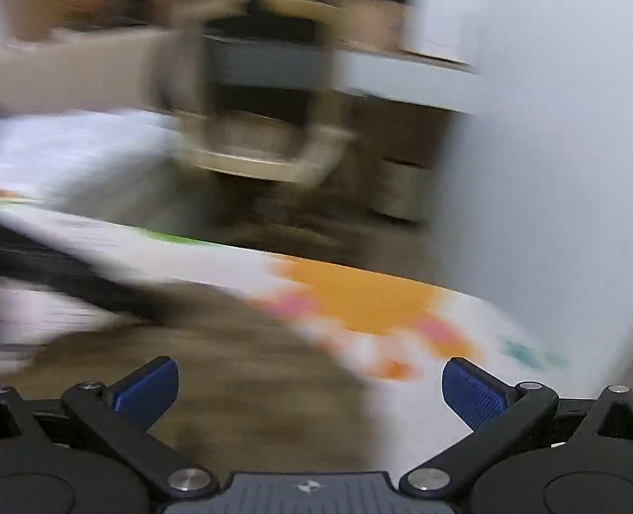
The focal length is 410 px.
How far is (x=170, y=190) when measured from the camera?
111.4 centimetres

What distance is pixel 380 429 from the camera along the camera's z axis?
22.5 centimetres

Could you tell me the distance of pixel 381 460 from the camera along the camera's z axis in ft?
0.67

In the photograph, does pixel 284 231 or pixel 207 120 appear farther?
pixel 284 231

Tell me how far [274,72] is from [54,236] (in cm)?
81.1

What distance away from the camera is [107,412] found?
0.07 metres

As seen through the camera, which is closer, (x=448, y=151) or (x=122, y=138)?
(x=122, y=138)

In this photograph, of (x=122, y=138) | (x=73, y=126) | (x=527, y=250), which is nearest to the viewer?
(x=527, y=250)

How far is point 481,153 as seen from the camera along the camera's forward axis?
3.707ft

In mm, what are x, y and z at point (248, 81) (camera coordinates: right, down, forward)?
(-188, -486, 1043)

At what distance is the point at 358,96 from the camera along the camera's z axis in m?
1.06

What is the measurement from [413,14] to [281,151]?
2.648 ft

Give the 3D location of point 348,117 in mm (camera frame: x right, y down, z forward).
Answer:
(86, -374, 1048)

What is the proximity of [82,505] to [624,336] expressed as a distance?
0.59 metres

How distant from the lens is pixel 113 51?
1271 mm

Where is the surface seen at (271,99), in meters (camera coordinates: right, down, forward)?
(-0.124, -0.434, 1.056)

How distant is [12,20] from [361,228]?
2.22 meters

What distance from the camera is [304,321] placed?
309 millimetres

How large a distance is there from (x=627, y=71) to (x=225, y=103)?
3.252 ft

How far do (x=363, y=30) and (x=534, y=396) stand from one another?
1.90m

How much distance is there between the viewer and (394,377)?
10.52 inches

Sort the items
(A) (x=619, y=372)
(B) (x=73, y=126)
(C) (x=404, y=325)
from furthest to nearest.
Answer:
(B) (x=73, y=126) → (A) (x=619, y=372) → (C) (x=404, y=325)

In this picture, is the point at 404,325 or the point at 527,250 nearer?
the point at 404,325
